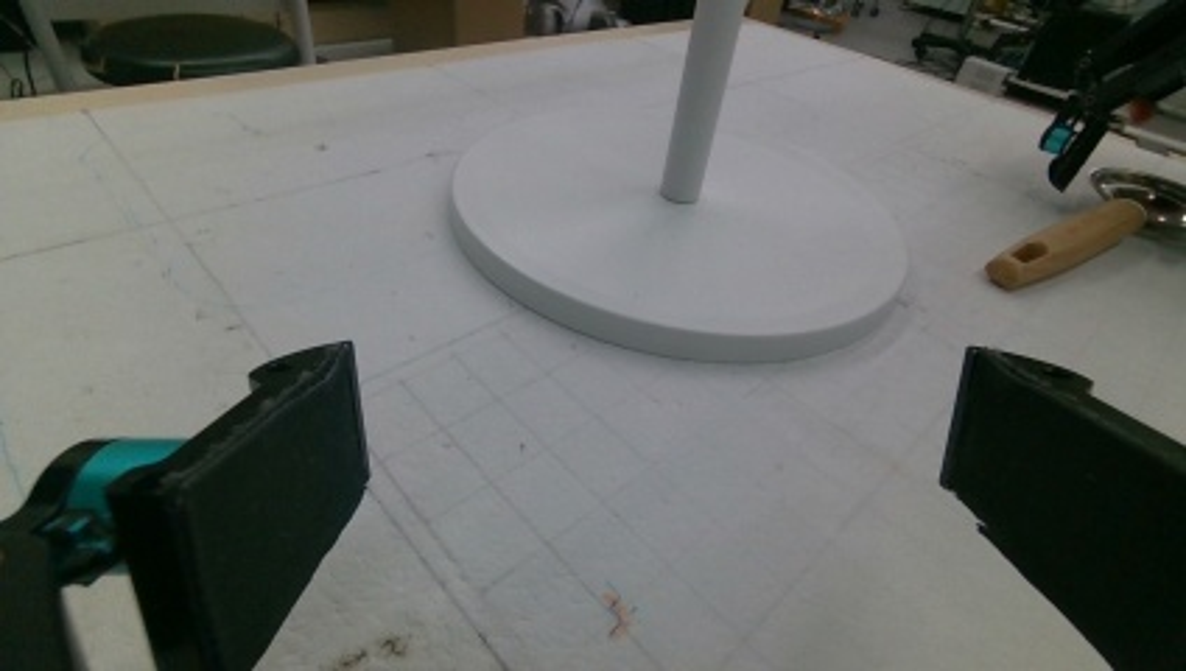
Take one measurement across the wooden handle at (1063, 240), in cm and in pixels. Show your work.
True size ≈ 2.2 cm
Edge pixels: (1055, 223), (1075, 263)
Apparent size = √((1075 - 1055)² + (263 - 223)²) = 45 px
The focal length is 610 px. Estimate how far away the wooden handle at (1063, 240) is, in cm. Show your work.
Distance from the camera = focal length × true size / apparent size = 610 × 2.2 / 45 = 29.8 cm
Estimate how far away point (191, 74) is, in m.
1.002
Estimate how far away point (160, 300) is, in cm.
21.0
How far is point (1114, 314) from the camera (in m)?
0.288
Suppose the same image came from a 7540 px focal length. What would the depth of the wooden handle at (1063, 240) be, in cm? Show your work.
Distance from the camera = focal length × true size / apparent size = 7540 × 2.2 / 45 = 368.6 cm
